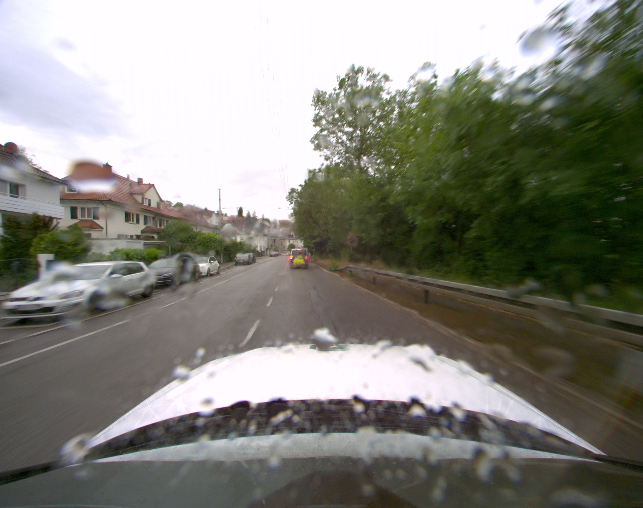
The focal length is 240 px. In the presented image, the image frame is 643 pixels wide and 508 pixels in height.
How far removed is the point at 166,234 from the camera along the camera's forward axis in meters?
31.5

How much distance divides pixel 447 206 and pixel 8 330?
43.7 ft

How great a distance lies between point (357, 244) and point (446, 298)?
48.0ft

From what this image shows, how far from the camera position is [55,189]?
19715 millimetres

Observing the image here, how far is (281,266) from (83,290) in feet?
65.3

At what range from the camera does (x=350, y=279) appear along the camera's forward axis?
12117 millimetres

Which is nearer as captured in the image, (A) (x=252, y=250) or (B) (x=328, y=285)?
(B) (x=328, y=285)

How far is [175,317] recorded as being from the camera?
6063 millimetres

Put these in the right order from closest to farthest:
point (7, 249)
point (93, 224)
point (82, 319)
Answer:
point (82, 319), point (7, 249), point (93, 224)

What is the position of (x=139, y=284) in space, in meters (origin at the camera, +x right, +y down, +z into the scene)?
(-6.89, 1.18, 8.90)

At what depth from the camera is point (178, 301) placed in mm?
8245

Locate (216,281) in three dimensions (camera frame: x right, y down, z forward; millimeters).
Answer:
(-6240, 1654, 13762)

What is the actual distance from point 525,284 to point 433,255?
5032 mm

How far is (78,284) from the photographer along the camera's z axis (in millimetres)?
6632

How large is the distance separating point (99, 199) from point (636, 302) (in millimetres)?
36358

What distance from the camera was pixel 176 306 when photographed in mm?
7388

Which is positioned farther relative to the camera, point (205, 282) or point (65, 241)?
point (205, 282)

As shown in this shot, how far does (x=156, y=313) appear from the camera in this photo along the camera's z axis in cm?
667

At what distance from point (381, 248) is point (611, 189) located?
12810 millimetres

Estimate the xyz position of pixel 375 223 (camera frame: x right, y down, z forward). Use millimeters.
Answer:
(2827, -1640, 13826)

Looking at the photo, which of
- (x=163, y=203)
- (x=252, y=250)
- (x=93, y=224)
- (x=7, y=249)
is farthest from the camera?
(x=252, y=250)

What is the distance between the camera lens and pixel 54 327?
5.84 metres
